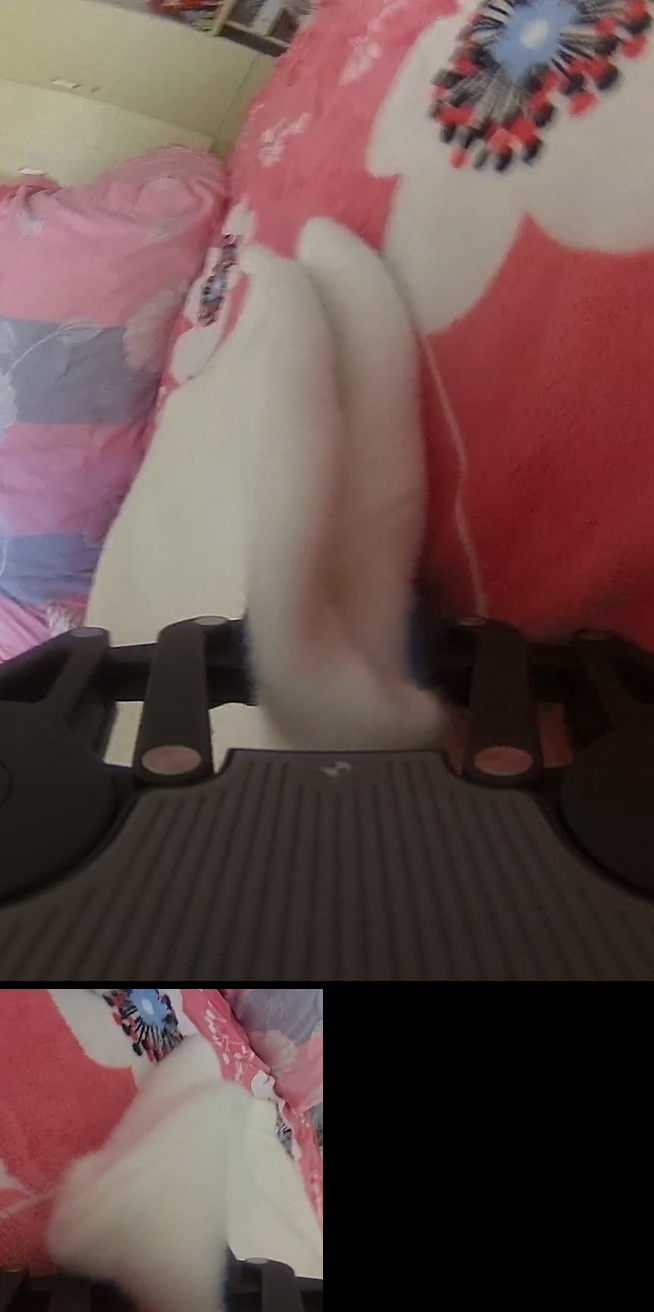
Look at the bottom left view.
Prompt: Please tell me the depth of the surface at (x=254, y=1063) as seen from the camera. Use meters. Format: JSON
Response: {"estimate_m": 0.598}

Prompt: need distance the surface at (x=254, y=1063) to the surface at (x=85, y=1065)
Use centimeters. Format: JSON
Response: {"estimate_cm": 44.7}

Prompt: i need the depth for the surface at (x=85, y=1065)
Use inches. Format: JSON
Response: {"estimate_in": 8.0}

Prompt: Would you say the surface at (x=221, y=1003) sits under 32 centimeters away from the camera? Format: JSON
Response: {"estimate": false}

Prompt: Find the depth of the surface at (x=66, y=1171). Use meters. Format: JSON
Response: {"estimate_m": 0.157}

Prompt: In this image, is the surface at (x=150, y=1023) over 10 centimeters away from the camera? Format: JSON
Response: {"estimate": true}

